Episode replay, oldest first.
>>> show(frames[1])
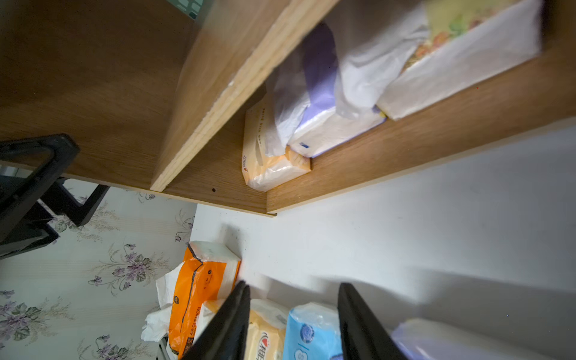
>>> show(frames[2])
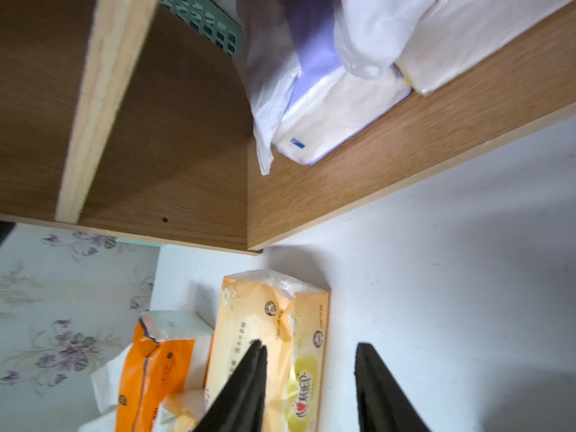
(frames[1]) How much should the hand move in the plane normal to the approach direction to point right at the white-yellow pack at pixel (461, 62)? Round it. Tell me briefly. It needs 4 in right and 4 in up.
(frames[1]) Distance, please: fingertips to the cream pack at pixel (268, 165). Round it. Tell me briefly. That's about 7 in.
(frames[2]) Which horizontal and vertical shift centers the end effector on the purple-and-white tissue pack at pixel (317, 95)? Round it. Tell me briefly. Move 0 in right and 3 in up.
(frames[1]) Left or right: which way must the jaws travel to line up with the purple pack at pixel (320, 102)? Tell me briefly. The answer is right.
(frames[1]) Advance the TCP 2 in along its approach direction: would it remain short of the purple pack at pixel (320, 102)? Yes
